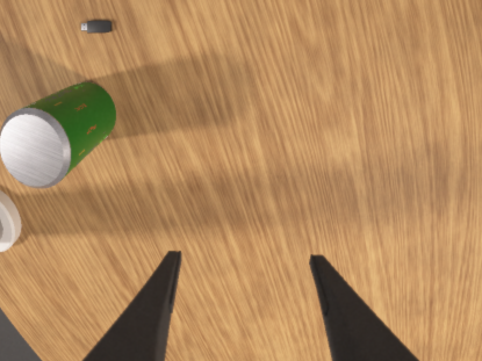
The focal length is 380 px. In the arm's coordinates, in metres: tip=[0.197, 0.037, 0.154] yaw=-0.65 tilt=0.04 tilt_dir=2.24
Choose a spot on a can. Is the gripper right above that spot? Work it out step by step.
Can: at (56, 134)
Going straight down, the gripper lands at: (243, 110)
Error right in the picture ~ -0.135 m
Error up in the picture ~ 0.008 m (measured in the arm's xy plane; from this camera angle, the point appears below the landing spot)
Picture right, in the arm's axes = (cos(yaw), sin(yaw)) = (cos(-0.65), sin(-0.65)) = (0.796, -0.605)
Picture up, in the arm's axes = (-sin(yaw), cos(yaw)) = (0.605, 0.796)
Move = error right * picture right + error up * picture up = -0.135 * (0.796, -0.605) + 0.008 * (0.605, 0.796) = (-0.103, 0.088) m
New position = tip + move = (0.197, 0.037) + (-0.103, 0.088) = (0.094, 0.125) m
Distance to move = sqrt((-0.103)**2 + 0.088**2) = 0.135 m
Lined up (within 0.02 m)? 0.135 >= 0.02, so no
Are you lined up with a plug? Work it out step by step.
Plug: at (96, 27)
Going straight down, the gripper lands at: (243, 110)
Error right in the picture ~ -0.144 m
Error up in the picture ~ 0.082 m
Picture right, in the arm's axes = (cos(yaw), sin(yaw)) = (cos(-0.65), sin(-0.65)) = (0.796, -0.605)
Picture up, in the arm's axes = (-sin(yaw), cos(yaw)) = (0.605, 0.796)
Move = error right * picture right + error up * picture up = -0.144 * (0.796, -0.605) + 0.082 * (0.605, 0.796) = (-0.065, 0.152) m
New position = tip + move = (0.197, 0.037) + (-0.065, 0.152) = (0.132, 0.189) m
Distance to move = sqrt((-0.065)**2 + 0.152**2) = 0.165 m
Lined up (within 0.02 m)? 0.165 >= 0.02, so no
